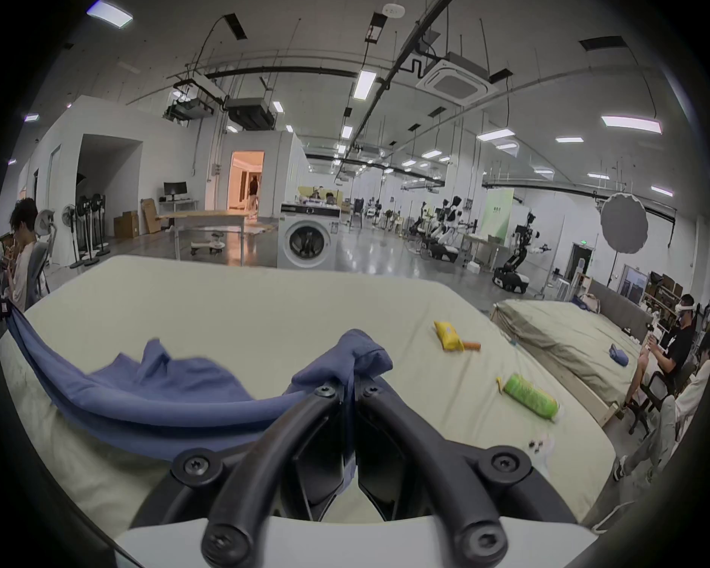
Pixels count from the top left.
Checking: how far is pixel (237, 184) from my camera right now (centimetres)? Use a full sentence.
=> Looking through the camera, pixel (237, 184) is about 631.0 centimetres away.
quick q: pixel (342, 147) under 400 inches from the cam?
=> Yes.
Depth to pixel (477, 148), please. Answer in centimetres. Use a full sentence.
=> Pixel (477, 148) appears at a camera distance of 550.8 centimetres.
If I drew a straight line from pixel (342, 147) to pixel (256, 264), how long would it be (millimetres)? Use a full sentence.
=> Pixel (342, 147) and pixel (256, 264) are 7164 millimetres apart.
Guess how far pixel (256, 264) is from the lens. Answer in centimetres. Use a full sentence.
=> In this image, the depth of pixel (256, 264) is roughly 266.4 centimetres.
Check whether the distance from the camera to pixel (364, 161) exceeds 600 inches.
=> No.
